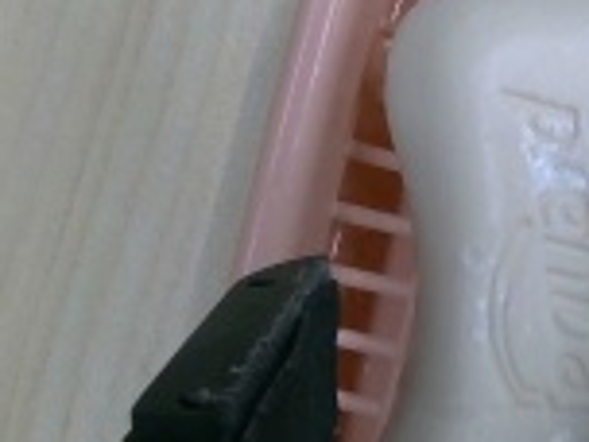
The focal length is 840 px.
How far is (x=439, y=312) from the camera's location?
10.6 cm

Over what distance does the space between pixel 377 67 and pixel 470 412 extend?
0.057 metres

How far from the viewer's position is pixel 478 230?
103 mm

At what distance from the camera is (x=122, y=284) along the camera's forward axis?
160mm

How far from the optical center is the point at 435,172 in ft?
0.349

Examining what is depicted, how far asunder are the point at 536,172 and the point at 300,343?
37 millimetres

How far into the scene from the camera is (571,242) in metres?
0.100

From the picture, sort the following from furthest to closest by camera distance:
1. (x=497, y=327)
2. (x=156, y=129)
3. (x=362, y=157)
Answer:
(x=156, y=129)
(x=362, y=157)
(x=497, y=327)

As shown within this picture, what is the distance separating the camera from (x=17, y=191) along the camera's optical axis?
0.165 metres

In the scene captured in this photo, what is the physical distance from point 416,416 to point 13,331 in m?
0.086

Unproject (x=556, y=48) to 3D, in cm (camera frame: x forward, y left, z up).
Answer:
(10.1, -3.2, 2.2)

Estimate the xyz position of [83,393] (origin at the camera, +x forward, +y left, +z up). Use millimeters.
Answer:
(161, 36, -31)

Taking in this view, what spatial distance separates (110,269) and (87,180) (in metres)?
0.016

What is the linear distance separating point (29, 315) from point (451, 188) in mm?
90

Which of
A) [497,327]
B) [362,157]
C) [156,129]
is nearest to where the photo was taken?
[497,327]

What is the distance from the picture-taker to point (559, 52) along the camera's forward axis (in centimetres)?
10.1

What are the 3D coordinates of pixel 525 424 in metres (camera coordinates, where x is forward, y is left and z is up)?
(0.100, -0.028, -0.025)

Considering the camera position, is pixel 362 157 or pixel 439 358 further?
pixel 362 157

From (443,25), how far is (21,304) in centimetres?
9.6

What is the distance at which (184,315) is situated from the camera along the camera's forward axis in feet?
0.517

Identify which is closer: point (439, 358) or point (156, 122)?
point (439, 358)

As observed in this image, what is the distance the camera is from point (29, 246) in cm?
16.4

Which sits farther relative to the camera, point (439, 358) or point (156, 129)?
point (156, 129)
